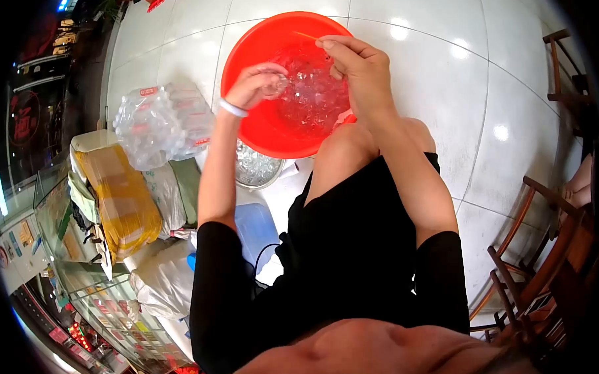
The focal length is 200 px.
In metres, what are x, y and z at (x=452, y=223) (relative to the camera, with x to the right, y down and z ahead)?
(0.235, 0.056, 0.242)

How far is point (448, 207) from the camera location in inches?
9.45

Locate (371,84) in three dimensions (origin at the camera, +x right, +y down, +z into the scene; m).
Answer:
(0.076, -0.108, 0.183)

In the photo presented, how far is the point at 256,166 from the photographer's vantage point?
0.794 m

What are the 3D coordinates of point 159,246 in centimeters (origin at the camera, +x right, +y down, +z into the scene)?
(-70.2, 30.2, 81.0)

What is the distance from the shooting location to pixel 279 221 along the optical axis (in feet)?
2.960

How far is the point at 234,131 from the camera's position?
342 millimetres

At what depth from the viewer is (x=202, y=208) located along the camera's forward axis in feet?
1.087

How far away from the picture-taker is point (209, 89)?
2.790 feet

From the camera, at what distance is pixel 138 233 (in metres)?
0.591

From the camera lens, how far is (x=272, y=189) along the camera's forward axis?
34.67 inches

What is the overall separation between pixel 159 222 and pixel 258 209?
17.77 inches

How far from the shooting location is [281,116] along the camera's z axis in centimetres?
61.7
